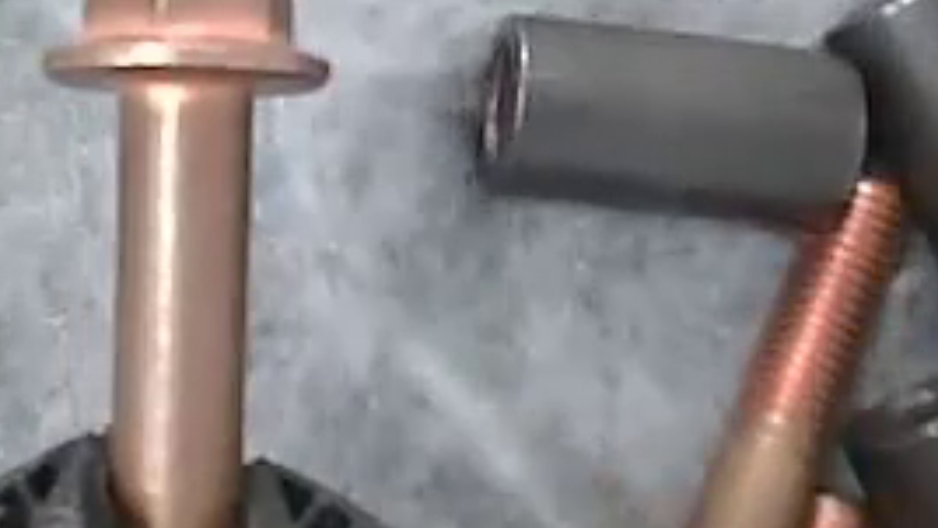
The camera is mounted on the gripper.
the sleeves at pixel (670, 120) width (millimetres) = 19
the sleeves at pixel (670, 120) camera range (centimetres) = 16
